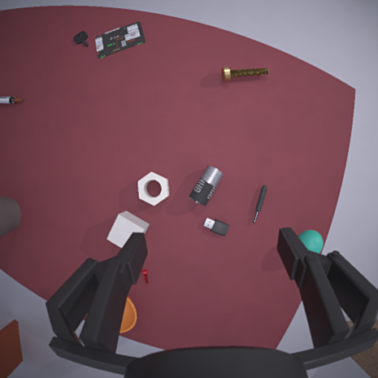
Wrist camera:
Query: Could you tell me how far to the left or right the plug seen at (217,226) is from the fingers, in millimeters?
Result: I'd say 11 millimeters right.
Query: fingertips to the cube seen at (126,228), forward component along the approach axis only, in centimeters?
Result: 11.0 centimeters forward.
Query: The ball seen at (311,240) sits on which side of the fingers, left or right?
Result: The ball seen at (311,240)? right.
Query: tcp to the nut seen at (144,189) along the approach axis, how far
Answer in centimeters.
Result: Approximately 14.9 centimeters.
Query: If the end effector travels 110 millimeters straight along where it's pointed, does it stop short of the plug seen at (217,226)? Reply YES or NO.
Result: YES
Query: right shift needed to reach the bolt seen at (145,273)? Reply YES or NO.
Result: NO
